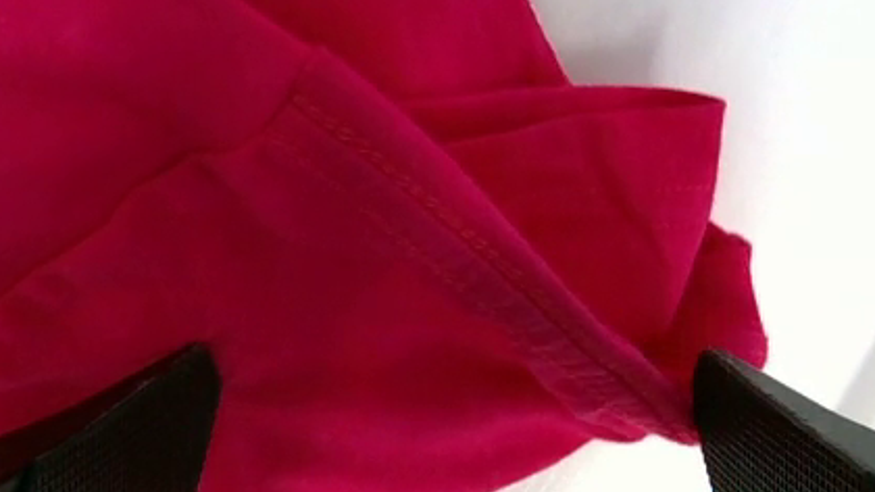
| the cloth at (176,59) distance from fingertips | 68 mm |
